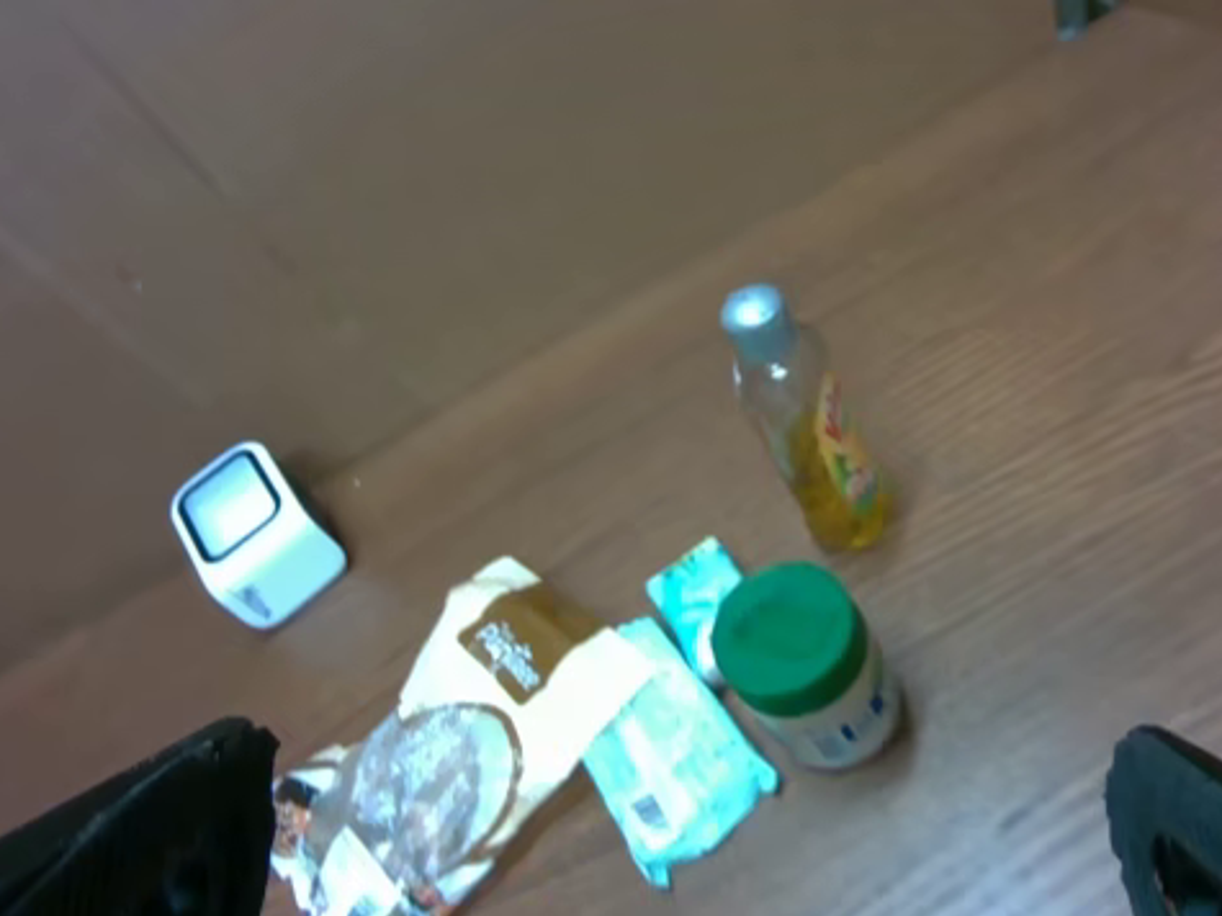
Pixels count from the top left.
measured depth of the teal packet at (680, 773) (cm) = 40.5
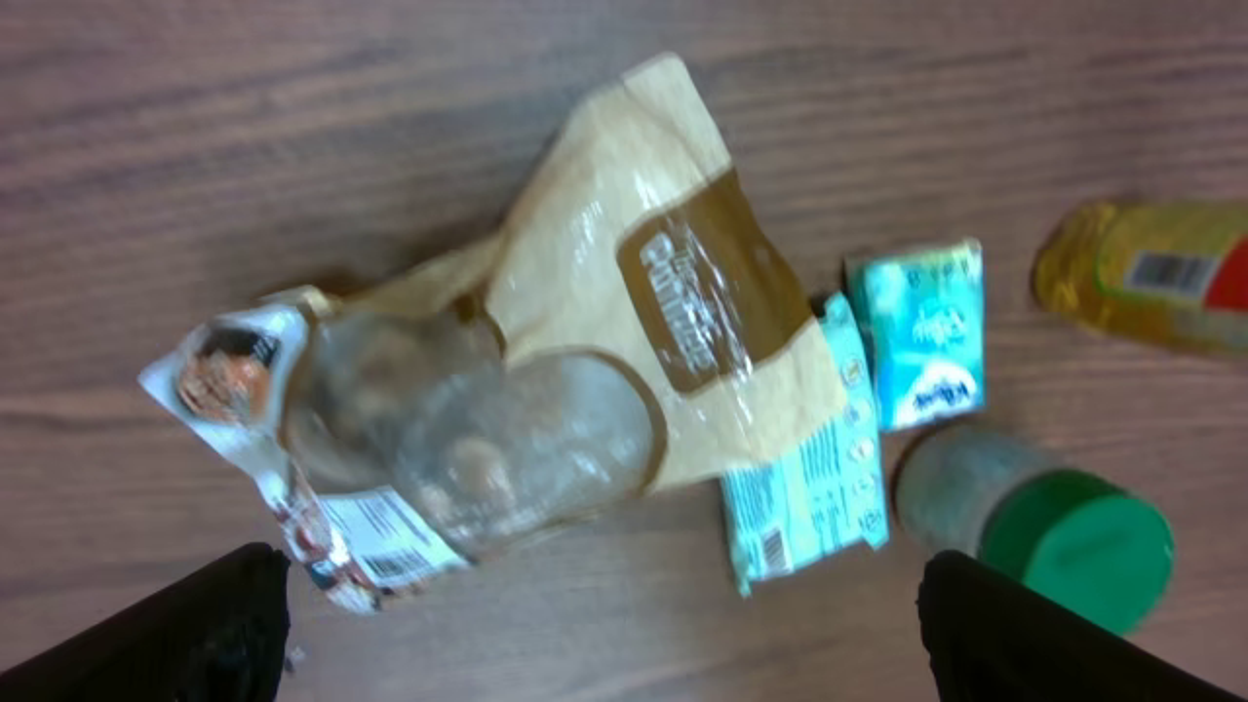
measured depth of the white label at (400, 552) (cm) = 23.4
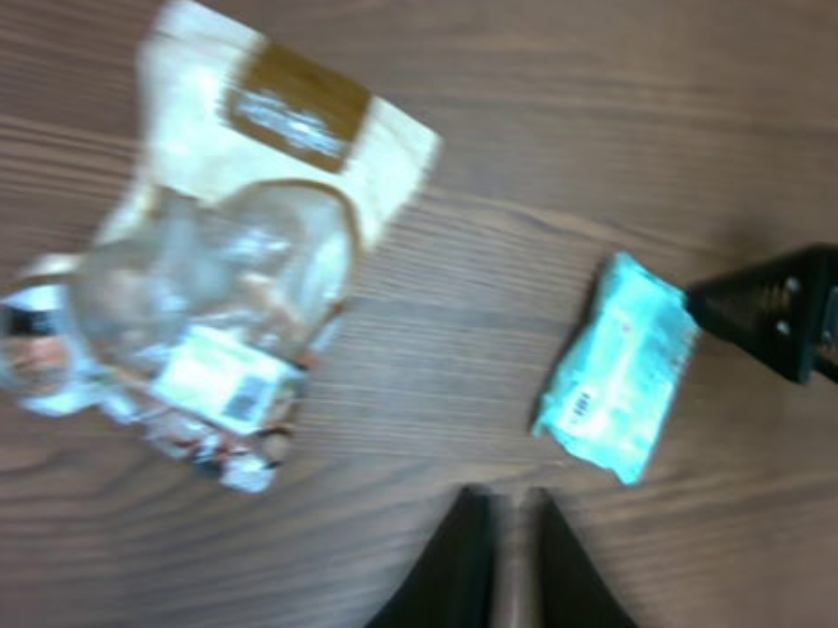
measured depth of the teal packet at (606, 401) (cm) = 35.5
